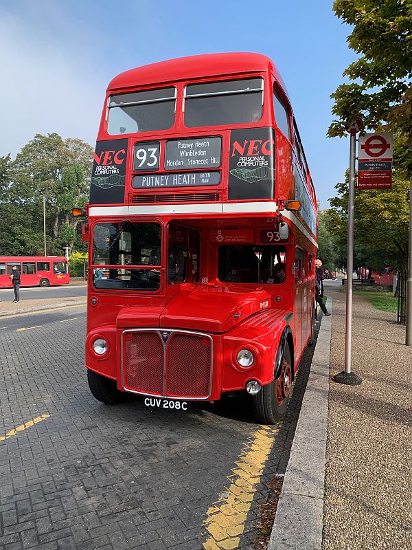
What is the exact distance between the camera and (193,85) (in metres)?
5.06

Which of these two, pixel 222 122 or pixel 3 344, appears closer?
pixel 222 122

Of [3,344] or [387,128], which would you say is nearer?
[387,128]

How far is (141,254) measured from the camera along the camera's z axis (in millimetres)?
5055

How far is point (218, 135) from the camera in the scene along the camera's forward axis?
4.82 metres

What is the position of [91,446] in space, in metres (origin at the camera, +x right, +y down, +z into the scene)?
(-1.16, 1.73, 4.23)

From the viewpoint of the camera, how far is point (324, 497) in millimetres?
3119

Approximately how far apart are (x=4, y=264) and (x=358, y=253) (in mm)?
27994

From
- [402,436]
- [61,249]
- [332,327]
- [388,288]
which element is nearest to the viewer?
[402,436]

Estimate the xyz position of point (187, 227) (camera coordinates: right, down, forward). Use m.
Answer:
(-0.25, -0.65, 5.72)

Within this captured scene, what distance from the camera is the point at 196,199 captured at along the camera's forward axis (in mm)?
4828

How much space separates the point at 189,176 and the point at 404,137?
4.33 meters

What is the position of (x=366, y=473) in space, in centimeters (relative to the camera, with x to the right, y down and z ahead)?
(134, 166, 350)

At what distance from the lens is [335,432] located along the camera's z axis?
4352mm

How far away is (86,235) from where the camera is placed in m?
5.39

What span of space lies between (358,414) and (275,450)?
131cm

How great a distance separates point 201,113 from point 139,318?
2515 millimetres

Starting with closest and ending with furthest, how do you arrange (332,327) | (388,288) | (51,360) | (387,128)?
(387,128), (51,360), (332,327), (388,288)

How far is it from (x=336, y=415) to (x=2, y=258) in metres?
32.8

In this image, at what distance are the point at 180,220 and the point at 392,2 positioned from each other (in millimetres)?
3569

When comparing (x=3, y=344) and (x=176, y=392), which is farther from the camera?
(x=3, y=344)

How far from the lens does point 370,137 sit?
638 cm

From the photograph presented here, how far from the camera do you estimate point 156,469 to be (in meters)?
3.76
